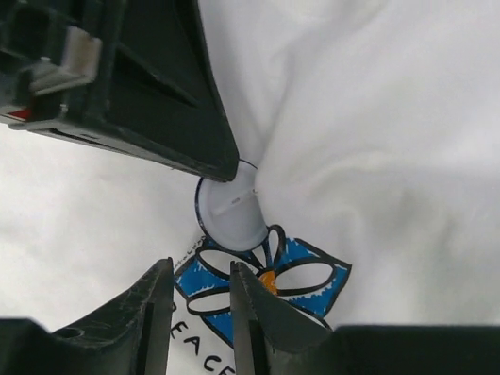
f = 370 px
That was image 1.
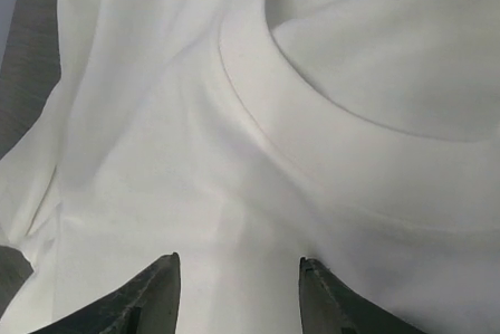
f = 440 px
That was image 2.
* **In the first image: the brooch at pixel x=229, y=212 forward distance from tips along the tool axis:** 3.3 cm.
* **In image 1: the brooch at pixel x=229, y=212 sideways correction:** 1.3 cm to the right.
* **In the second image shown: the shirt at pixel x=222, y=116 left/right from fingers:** 0.7 cm to the left.
